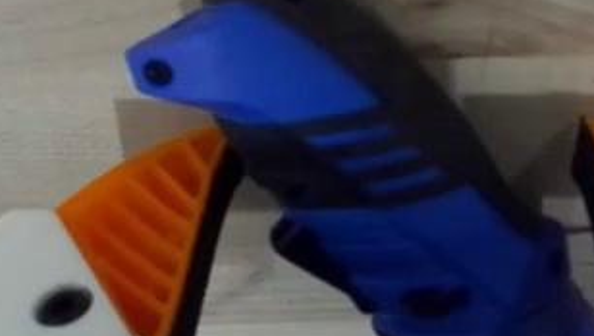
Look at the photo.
Operator: How much more distant than pixel (272, 101) is pixel (513, 143) (cm)?
Robot: 3.6 centimetres
Operator: How far is the handle at (388, 234) from where the picture was taken (cm)?
Robot: 17.2 centimetres
Operator: does pixel (215, 62) sit closer to the lens than pixel (135, 97) does
True or false?
Robot: True
Operator: Which is further off, pixel (504, 145) or pixel (357, 26)?
Robot: Pixel (504, 145)
Operator: Could you estimate how far pixel (510, 217) is from the camera (cm)?
Robot: 17.7 centimetres
Operator: Between pixel (504, 145) and the handle at (388, 234), how far is it (cm)?
Robot: 4.9 centimetres
